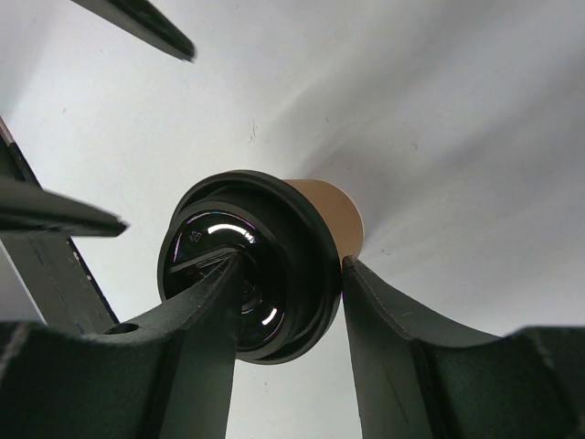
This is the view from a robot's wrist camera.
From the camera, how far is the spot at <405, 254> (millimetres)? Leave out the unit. 221
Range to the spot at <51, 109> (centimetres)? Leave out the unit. 35.2
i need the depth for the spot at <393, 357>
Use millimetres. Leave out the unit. 70
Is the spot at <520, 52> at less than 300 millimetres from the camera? Yes.
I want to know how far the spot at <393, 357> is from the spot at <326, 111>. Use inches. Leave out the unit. 7.2
